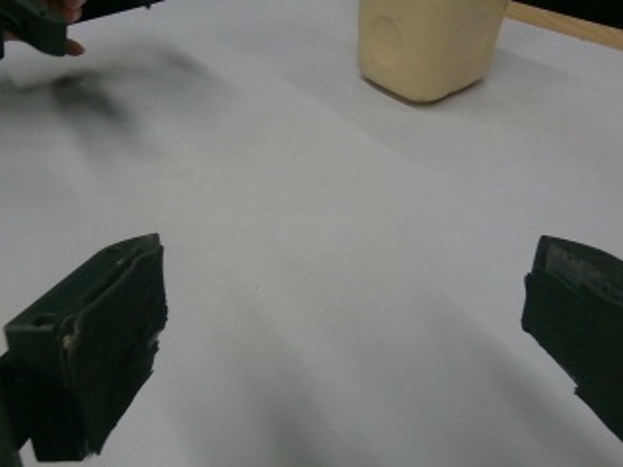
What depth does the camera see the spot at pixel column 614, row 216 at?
0.225 meters
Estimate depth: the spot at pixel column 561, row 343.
0.082 meters
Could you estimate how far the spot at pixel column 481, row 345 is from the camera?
0.179 meters
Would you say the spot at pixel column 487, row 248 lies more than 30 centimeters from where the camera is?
no
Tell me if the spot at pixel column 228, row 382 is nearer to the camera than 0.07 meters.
no
